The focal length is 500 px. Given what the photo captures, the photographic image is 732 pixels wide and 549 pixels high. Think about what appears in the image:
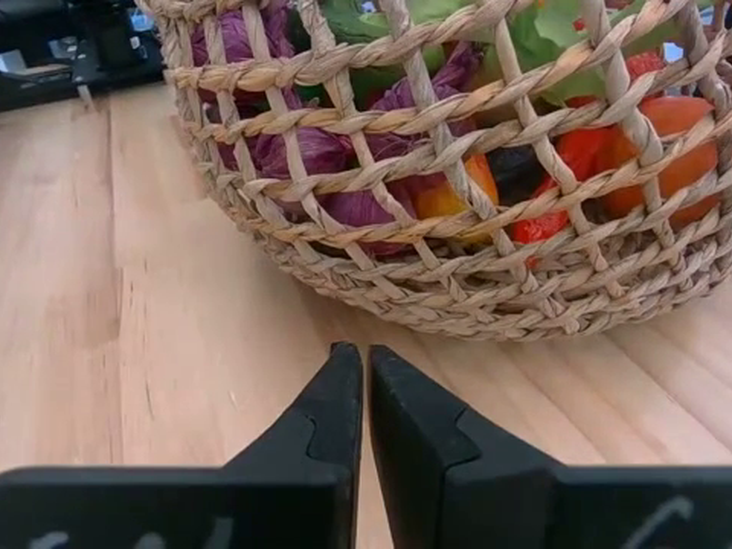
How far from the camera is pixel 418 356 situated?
0.860ft

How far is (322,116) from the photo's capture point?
167 millimetres

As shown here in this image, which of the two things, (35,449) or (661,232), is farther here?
(35,449)

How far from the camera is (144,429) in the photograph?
23.1cm

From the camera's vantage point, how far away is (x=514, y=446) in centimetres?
6.5

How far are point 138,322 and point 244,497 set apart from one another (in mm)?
284

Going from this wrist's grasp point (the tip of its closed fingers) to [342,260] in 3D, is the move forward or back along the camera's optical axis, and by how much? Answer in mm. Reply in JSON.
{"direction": "forward", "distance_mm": 100}

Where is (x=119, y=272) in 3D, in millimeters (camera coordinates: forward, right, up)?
(324, -170, 2)

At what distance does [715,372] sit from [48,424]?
0.331 meters

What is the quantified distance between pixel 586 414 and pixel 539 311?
2.62 inches

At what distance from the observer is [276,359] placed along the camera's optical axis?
0.264 m

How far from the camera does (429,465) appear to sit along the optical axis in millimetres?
65

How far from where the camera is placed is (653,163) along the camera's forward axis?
165mm

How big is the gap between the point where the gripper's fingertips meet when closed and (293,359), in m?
0.161

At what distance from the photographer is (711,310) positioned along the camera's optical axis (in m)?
0.287

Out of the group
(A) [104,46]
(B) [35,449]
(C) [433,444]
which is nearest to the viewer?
(C) [433,444]

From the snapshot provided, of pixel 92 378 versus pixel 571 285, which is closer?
pixel 571 285

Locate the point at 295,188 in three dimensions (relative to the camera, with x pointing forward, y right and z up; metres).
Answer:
(0.181, -0.027, 0.032)

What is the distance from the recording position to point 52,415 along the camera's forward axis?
0.237m

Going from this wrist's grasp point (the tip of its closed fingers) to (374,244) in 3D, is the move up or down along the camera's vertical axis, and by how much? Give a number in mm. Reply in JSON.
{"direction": "up", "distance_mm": 31}

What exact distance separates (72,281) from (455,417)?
12.81 inches

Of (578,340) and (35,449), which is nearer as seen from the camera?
(35,449)

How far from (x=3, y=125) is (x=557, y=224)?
63.6cm

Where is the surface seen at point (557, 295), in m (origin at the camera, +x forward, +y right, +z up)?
(0.201, 0.074, -0.008)

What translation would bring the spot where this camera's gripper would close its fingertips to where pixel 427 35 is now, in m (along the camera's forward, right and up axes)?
(0.035, 0.018, 0.088)

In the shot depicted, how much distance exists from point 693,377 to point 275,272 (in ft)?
0.764

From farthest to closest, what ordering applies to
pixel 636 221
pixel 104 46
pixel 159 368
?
pixel 104 46
pixel 159 368
pixel 636 221
